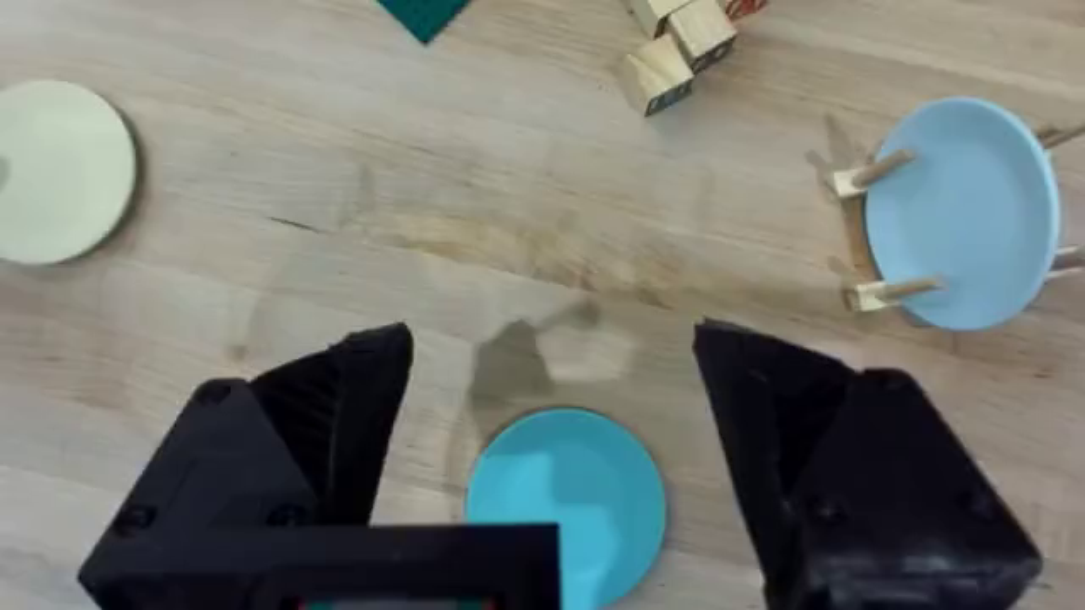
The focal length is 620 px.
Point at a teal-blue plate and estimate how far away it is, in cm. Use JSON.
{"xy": [563, 493], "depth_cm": 36.0}
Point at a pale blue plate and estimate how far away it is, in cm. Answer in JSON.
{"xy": [958, 210], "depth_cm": 30.3}
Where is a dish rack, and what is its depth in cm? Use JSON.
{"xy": [873, 170], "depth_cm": 33.7}
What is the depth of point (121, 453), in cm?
37.3
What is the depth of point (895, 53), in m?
0.382
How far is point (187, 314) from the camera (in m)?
0.379
